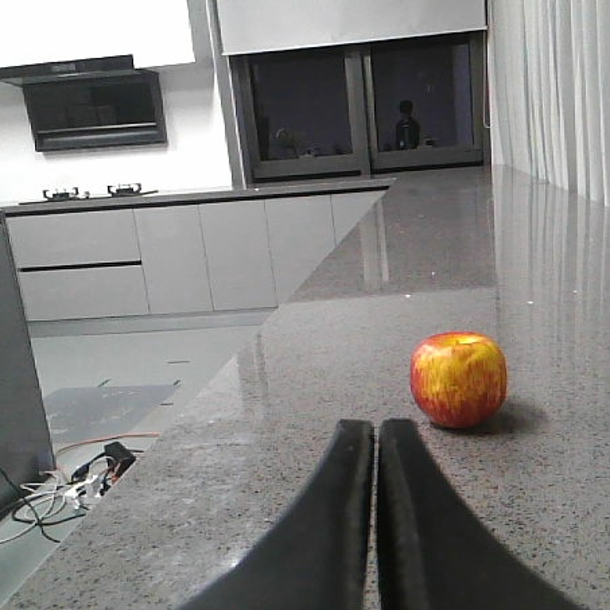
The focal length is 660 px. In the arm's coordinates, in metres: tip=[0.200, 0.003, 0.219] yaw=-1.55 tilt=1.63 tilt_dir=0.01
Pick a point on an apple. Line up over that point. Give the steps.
Apple: at (457, 366)
Where the gripper would land: below the image
Error right in the image ≈ 0.051 m
Error up in the image ≈ 0.326 m
Image right, in the arm's axes = (cos(yaw), sin(yaw)) = (cos(-1.55), sin(-1.55)) = (0.021, -1.000)
Image up, in the arm's axes = (-sin(yaw), cos(yaw)) = (1.000, 0.021)
Move = error right · image right + error up · image up = 0.051 · (0.021, -1.000) + 0.326 · (1.000, 0.021) = (0.327, -0.044) m
New position = tip + move = (0.200, 0.003) + (0.327, -0.044) = (0.527, -0.041) m
Length of the move = √(0.327² + (-0.044)²) = 0.330 m
Already lined up (within 0.02 m)? 0.330 ≥ 0.02, so no
